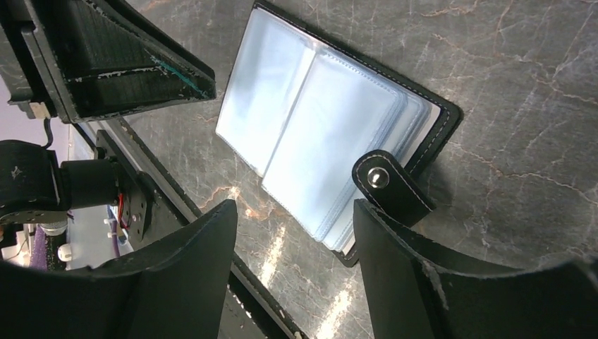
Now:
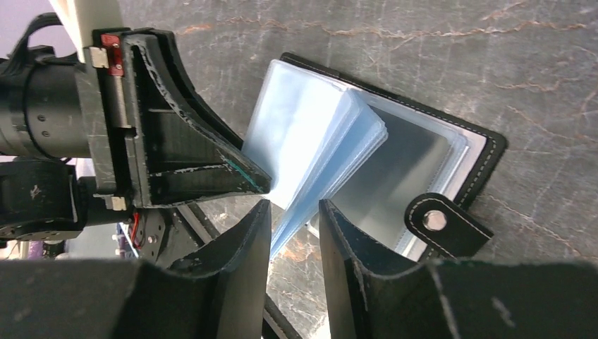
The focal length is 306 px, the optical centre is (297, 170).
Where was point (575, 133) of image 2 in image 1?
[493, 52]
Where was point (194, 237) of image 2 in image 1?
[173, 211]
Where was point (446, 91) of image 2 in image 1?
[378, 28]
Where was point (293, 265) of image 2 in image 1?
[258, 225]
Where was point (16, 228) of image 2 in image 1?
[0, 208]
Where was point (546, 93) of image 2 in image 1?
[466, 15]
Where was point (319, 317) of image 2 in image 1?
[284, 271]
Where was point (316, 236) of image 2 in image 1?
[274, 192]
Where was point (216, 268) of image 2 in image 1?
on the gripper
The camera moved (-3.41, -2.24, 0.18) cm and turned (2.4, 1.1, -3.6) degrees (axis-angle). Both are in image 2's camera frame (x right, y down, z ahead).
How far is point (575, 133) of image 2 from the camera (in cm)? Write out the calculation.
Same point in image 1: (493, 52)
Lens distortion: small
Corrected for the turn = (493, 52) rotated by (-2.4, -1.1, 3.6) degrees = (489, 80)
Shift in x = 489 - 575 = -86 px
Pixels from centre = 489 - 297 = 192 px
Depth = (focal length × move right - pixels from centre × move ahead) / shift = (306 × (-3.41) - 192 × 0.18) / (-86) = (-1043.46 - 34.56) / (-86) = -1078.02 / (-86) = 12.5 cm
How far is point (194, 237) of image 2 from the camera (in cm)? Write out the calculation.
Same point in image 1: (173, 211)
Lens distortion: small
Corrected for the turn = (173, 211) rotated by (-2.4, -1.1, 3.6) degrees = (163, 216)
Shift in x = 163 - 194 = -31 px
Pixels from centre = 163 - 297 = -134 px
Depth = (focal length × move right - pixels from centre × move ahead) / shift = (306 × (-3.41) - (-134) × 0.18) / (-31) = (-1043.46 - (-24.12)) / (-31) = -1019.34 / (-31) = 32.9 cm
